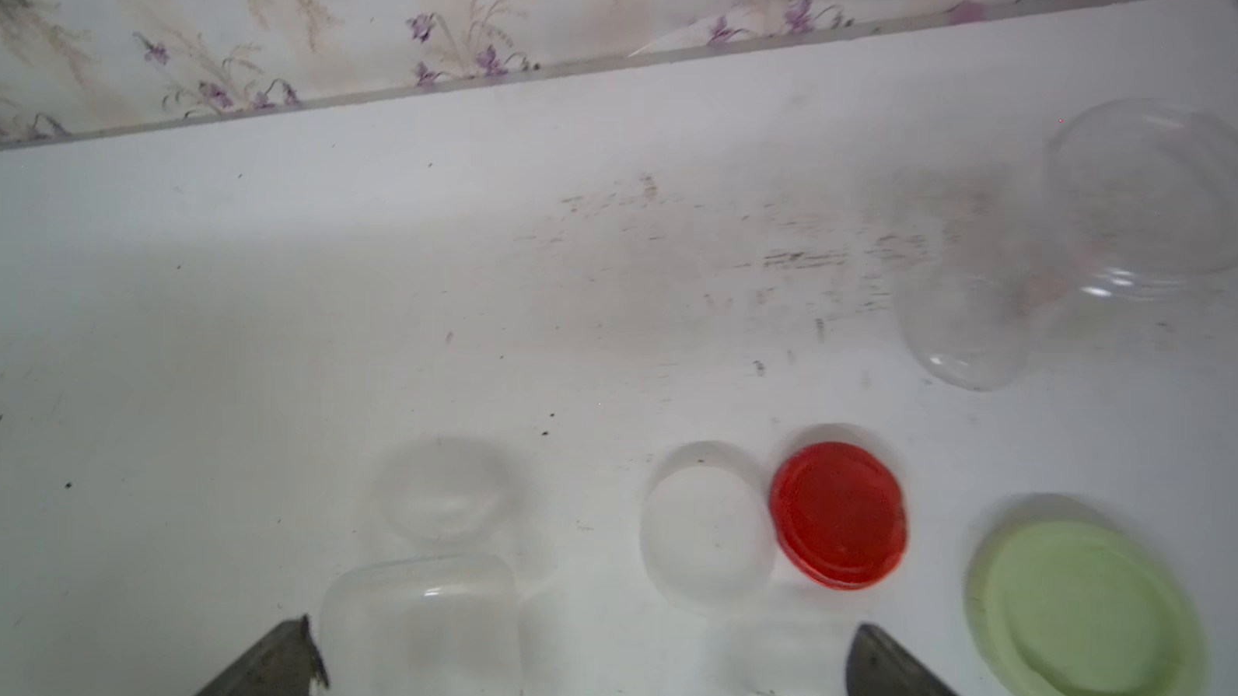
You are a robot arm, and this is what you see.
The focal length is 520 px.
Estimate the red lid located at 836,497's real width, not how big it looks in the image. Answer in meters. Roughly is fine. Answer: 0.06 m
